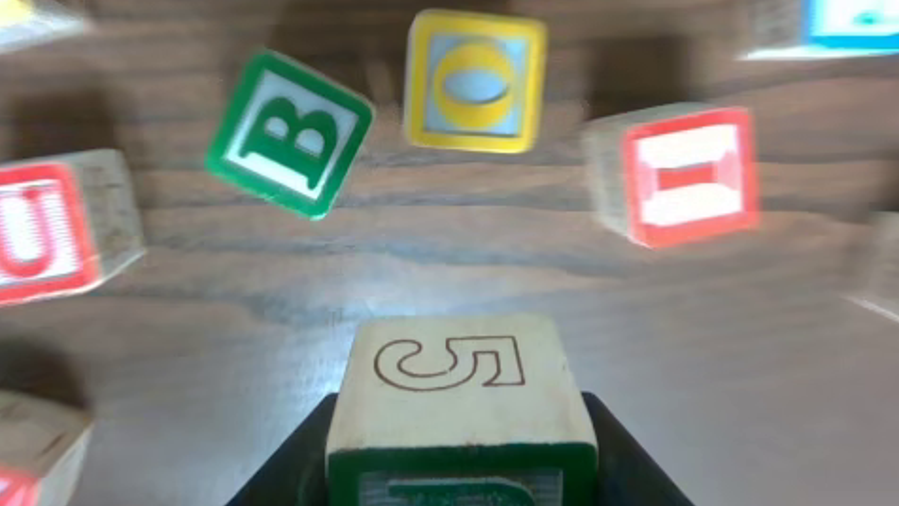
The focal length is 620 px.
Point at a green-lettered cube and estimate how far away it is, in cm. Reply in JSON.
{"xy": [297, 121], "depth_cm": 13.6}
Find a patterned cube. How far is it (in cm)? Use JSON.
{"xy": [476, 53], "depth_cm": 13.7}
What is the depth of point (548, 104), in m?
0.172
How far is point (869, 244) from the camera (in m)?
0.192
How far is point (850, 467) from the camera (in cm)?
20.9
